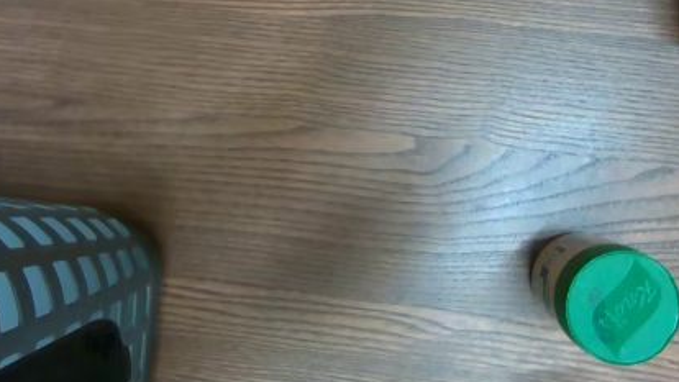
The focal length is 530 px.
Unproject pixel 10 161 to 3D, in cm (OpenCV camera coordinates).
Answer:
(-24.7, -2.3, 42.2)

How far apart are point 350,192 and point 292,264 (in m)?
0.07

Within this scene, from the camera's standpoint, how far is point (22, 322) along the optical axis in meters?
0.22

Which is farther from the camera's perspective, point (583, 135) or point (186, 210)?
point (186, 210)

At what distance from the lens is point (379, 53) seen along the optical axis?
0.39 m

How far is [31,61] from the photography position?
41.8 centimetres

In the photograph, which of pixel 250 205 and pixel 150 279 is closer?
pixel 150 279

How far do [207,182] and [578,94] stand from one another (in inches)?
10.96

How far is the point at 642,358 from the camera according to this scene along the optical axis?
0.29 metres

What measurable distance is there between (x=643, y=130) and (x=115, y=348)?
14.85 inches

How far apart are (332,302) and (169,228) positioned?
132 millimetres

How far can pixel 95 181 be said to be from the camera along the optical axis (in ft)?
1.36

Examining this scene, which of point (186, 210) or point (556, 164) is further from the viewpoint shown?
point (186, 210)

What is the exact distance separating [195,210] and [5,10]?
213mm

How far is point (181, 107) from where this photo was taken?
1.328 ft

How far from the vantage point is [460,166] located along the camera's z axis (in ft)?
1.25

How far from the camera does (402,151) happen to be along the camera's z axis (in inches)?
15.16

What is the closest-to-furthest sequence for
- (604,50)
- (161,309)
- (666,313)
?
(666,313)
(604,50)
(161,309)

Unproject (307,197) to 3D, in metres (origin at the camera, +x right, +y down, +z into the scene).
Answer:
(-0.022, 0.004, 0.395)

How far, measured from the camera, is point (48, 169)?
41.9 centimetres

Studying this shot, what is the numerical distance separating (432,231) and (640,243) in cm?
15.0

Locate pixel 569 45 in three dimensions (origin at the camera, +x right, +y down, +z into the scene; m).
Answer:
(0.167, -0.106, 0.367)

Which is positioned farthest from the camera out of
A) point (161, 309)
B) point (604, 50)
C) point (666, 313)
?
point (161, 309)
